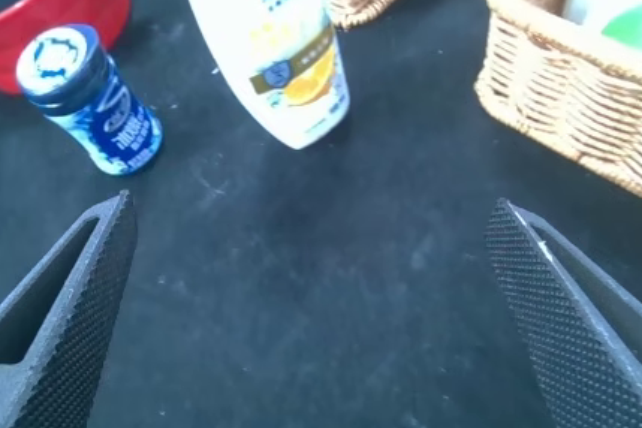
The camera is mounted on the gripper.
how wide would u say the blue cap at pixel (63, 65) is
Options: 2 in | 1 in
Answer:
2 in
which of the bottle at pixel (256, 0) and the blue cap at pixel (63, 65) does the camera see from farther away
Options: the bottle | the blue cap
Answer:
the blue cap
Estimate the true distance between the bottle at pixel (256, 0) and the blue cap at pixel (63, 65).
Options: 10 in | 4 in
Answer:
4 in
